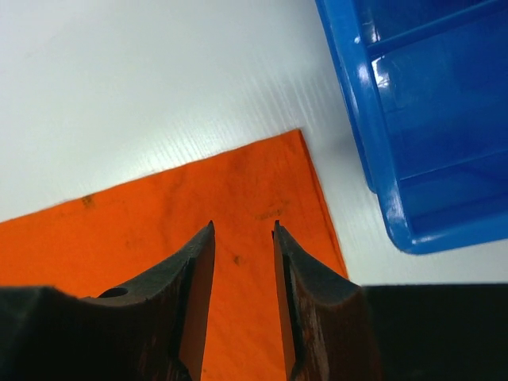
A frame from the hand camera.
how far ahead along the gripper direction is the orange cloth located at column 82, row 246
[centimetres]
5.8cm
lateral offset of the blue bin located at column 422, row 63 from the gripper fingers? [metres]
0.107m to the right
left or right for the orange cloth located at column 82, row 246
Left
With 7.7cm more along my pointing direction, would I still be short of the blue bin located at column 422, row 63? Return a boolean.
True
